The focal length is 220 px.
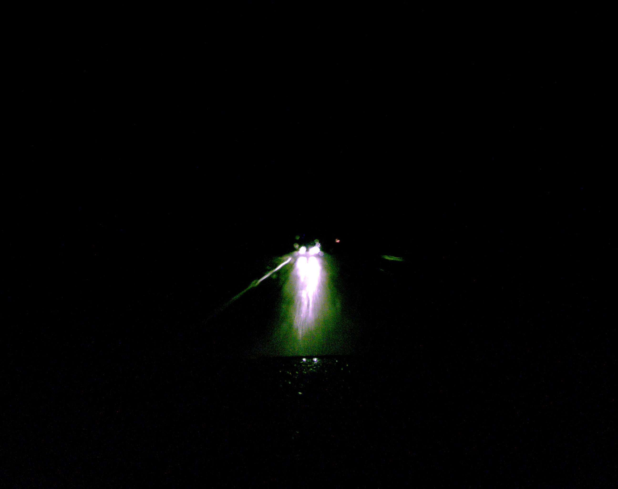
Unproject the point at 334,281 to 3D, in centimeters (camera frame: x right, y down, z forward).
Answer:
(106, 152, 945)

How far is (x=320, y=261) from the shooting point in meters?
21.0

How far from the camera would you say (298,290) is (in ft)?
26.3

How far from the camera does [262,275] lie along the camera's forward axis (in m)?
10.4

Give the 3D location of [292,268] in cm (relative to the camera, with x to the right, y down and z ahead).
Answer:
(-129, 154, 1540)

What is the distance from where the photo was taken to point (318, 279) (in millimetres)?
10553

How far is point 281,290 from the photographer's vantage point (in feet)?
26.7

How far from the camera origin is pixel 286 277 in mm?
11409

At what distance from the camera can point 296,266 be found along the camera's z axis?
16646 millimetres

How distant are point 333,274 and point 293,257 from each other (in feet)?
56.5

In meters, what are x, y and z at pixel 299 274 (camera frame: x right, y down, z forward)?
(-0.58, 1.57, 12.20)

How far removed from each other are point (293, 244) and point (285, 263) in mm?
59507

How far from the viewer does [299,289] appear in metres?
8.15

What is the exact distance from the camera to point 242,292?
24.6 feet
